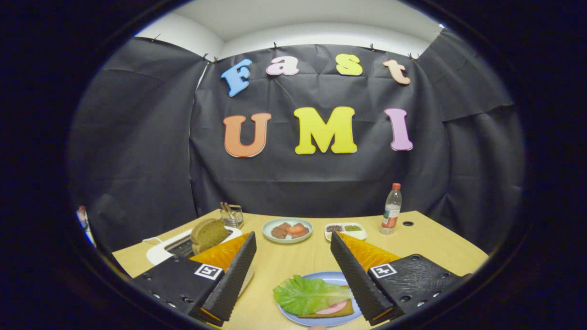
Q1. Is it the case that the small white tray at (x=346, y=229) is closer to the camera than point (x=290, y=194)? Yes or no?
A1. Yes

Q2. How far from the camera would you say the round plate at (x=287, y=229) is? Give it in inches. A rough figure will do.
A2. 22

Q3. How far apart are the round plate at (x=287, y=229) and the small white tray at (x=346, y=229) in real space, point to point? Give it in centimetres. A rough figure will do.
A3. 24

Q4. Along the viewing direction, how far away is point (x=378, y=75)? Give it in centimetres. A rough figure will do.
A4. 76

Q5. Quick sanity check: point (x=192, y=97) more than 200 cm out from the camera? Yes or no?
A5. No

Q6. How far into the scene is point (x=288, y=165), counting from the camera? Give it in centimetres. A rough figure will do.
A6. 88

